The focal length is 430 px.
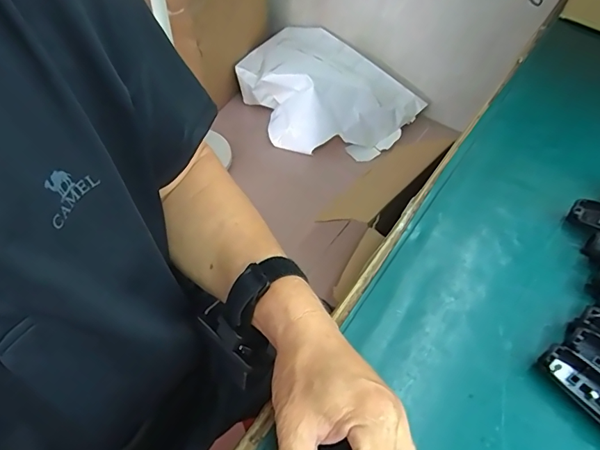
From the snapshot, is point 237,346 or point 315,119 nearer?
point 237,346

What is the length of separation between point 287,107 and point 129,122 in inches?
52.89

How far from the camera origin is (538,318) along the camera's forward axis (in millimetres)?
383

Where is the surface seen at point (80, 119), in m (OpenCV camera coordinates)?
(-0.117, -0.056, 0.225)

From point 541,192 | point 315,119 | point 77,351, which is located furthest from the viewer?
point 315,119

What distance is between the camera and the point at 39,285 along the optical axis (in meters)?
0.214

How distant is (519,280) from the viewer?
40.7cm

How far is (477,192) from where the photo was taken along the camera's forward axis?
0.476 metres

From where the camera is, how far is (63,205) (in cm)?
22.8

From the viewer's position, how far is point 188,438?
1.578ft

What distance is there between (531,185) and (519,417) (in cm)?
25.7

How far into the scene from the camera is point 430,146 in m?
1.551

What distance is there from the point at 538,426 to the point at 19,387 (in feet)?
1.174

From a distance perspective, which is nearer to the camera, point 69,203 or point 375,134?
point 69,203

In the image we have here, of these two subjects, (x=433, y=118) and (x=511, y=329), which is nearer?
(x=511, y=329)

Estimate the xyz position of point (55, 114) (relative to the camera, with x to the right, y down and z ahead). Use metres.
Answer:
(-0.125, -0.056, 0.214)

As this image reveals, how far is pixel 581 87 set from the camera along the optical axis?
628 mm

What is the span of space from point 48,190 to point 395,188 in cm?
143.0

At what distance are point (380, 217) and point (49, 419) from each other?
2.772 ft

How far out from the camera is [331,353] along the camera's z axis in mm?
276

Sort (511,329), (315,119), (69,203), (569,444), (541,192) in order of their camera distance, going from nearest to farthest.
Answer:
1. (69,203)
2. (569,444)
3. (511,329)
4. (541,192)
5. (315,119)

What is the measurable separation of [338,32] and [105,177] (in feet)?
5.250

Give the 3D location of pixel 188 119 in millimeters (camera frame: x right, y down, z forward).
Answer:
(-91, -86, 350)
